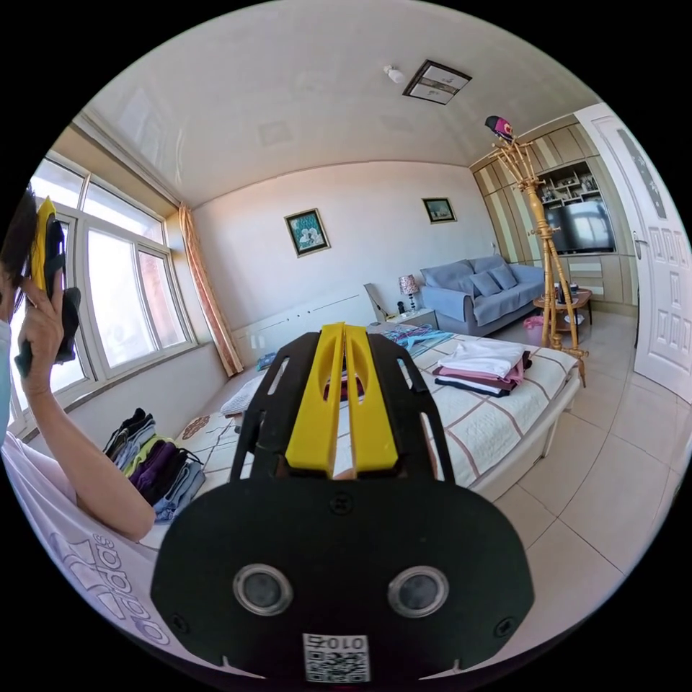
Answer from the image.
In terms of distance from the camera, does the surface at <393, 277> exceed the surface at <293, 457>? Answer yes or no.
Yes.

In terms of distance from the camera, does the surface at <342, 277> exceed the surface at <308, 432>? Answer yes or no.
Yes.

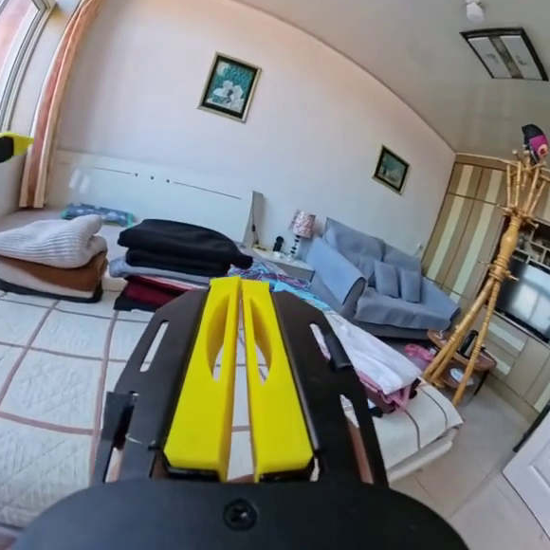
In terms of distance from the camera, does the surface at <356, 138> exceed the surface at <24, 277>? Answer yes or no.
Yes.

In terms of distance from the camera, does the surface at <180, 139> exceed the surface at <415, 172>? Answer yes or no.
No.

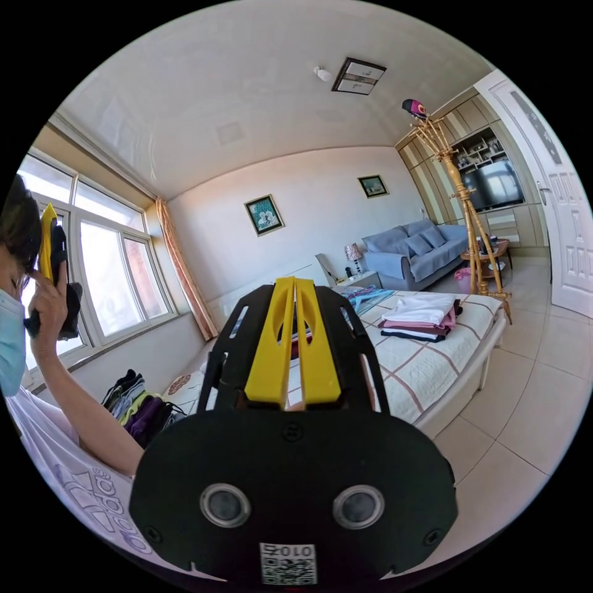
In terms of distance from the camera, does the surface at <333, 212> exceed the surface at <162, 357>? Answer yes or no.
Yes.

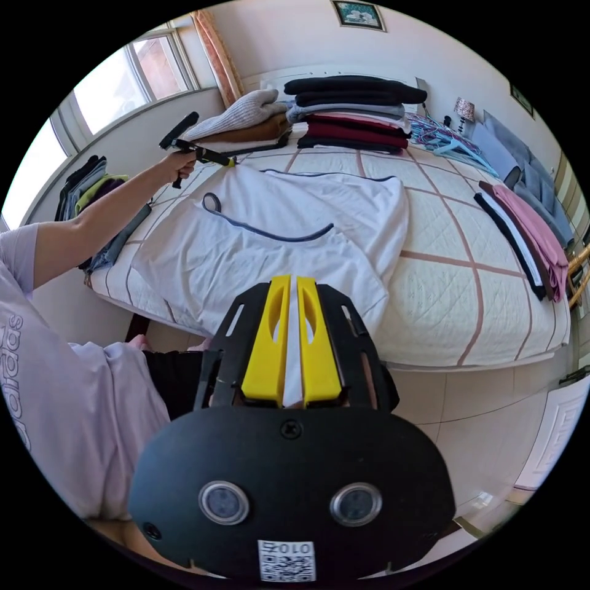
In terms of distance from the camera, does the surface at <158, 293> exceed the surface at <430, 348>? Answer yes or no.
Yes.

